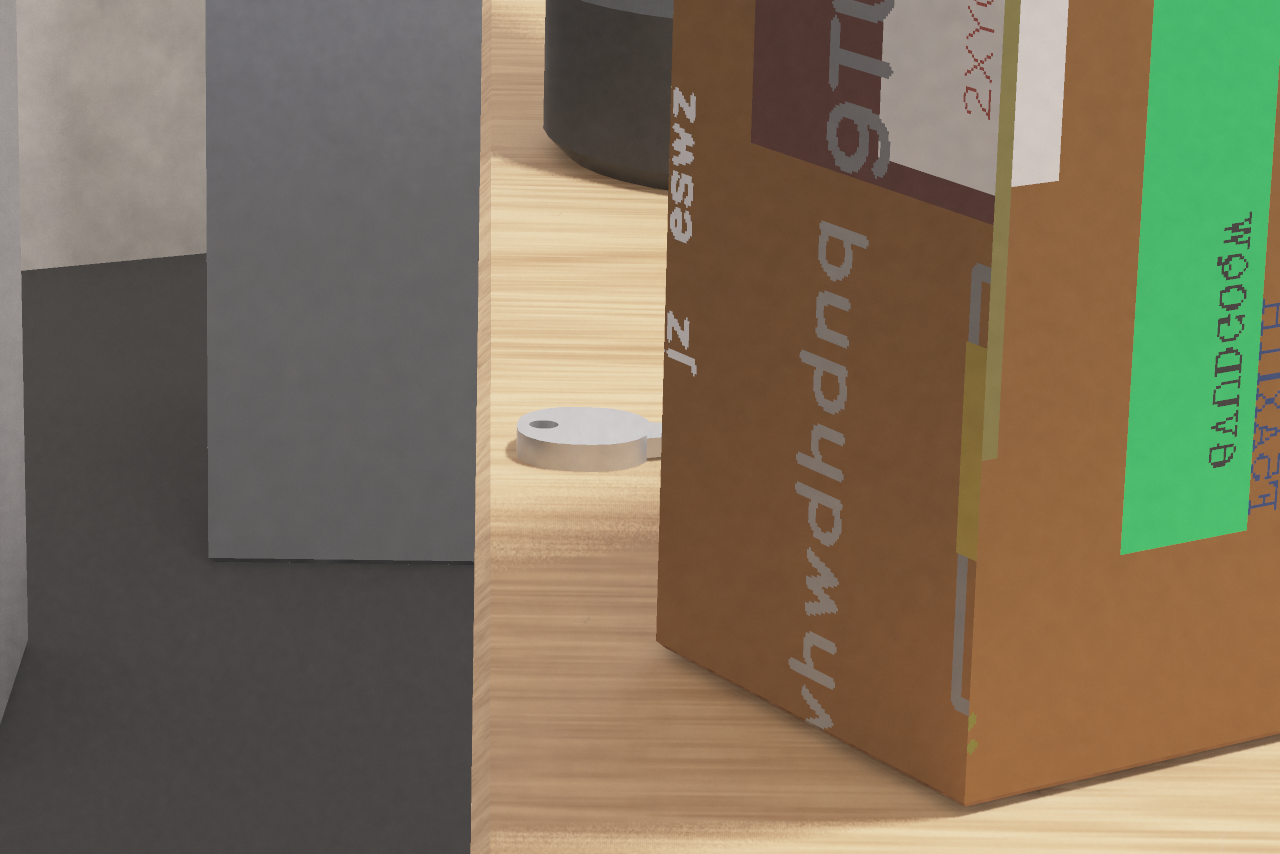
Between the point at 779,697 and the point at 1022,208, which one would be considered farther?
the point at 779,697

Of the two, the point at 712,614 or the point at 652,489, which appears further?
the point at 652,489

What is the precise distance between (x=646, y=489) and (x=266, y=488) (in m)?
2.163

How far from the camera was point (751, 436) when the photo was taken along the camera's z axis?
456 mm

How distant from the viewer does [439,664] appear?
252.6 centimetres

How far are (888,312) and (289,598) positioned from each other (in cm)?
222.6

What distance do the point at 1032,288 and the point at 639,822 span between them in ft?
0.227

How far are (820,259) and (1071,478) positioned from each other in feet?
0.121

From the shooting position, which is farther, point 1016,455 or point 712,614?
point 712,614

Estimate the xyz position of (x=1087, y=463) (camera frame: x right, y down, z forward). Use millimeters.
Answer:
(47, 4, 429)

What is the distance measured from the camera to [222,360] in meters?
2.664

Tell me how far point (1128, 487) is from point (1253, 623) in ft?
0.087

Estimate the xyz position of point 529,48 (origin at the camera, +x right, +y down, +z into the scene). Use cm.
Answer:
(-2.2, -7.6, 82.5)

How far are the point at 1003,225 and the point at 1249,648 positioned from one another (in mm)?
64

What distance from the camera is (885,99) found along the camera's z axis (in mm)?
426

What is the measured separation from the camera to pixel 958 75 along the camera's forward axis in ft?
1.362

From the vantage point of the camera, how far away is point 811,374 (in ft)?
1.457

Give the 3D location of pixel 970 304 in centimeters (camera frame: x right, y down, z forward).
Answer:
(3.4, -1.3, 41.9)

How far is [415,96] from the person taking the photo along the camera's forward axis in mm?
2618

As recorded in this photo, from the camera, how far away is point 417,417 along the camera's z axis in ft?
8.790

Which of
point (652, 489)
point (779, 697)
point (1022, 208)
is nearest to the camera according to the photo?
point (1022, 208)

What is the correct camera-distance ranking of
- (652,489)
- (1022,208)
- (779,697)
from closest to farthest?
(1022,208) → (779,697) → (652,489)

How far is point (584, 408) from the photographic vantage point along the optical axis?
563mm
